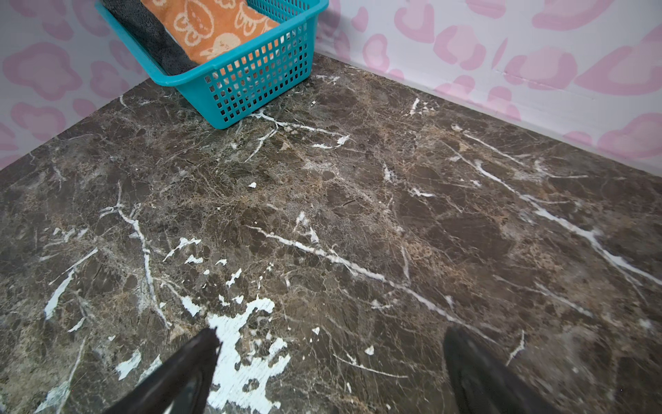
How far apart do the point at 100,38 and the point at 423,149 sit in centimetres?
61.7

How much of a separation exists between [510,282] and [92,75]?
748mm

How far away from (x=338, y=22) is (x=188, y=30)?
10.38 inches

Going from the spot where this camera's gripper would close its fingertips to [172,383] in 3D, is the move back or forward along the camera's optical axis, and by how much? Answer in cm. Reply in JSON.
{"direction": "back", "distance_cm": 2.4}

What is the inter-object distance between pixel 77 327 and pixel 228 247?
0.166 m

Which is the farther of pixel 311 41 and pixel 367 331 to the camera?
pixel 311 41

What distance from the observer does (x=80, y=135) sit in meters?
0.396

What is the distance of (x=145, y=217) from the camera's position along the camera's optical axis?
0.303 metres

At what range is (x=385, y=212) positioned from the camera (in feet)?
0.916

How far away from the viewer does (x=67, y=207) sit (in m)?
0.322

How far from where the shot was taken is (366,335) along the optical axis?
218 millimetres

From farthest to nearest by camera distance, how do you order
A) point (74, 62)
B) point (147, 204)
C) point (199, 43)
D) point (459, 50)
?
1. point (74, 62)
2. point (199, 43)
3. point (459, 50)
4. point (147, 204)

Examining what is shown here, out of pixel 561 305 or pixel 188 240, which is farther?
pixel 188 240

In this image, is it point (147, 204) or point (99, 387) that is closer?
point (99, 387)

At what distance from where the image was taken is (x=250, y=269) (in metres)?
0.258

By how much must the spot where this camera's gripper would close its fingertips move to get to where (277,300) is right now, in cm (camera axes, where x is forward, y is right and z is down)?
(14.6, -5.2, 4.0)

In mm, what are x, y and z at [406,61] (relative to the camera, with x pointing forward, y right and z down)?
(404, 134, -238)

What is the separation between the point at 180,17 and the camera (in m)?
0.392

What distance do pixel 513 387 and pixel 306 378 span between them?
0.185 m

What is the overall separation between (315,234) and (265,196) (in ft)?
0.286

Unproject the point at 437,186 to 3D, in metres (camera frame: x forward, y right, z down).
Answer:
(0.291, 0.136, -0.025)

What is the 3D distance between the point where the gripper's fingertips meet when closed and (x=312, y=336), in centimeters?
14.4

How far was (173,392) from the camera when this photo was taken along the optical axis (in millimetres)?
71

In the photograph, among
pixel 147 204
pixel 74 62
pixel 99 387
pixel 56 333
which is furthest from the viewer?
pixel 74 62

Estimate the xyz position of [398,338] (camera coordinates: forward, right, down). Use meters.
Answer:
(0.215, 0.064, 0.114)

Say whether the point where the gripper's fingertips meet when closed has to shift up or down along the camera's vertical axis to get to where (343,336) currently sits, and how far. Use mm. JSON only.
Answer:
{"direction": "down", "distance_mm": 64}

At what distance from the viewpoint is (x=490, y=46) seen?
12.59 inches
